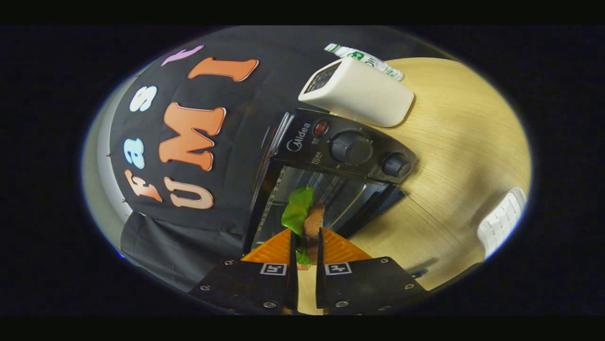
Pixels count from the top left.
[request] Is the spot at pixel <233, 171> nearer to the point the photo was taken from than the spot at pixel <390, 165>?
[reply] no
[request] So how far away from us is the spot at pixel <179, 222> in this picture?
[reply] 28.8 inches
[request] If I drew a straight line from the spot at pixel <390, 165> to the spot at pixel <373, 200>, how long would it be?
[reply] 3.1 inches
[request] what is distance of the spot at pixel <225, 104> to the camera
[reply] 18.3 inches
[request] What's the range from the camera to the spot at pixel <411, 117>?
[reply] 7.7 inches
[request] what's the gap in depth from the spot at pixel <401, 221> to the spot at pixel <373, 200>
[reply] 1.5 inches
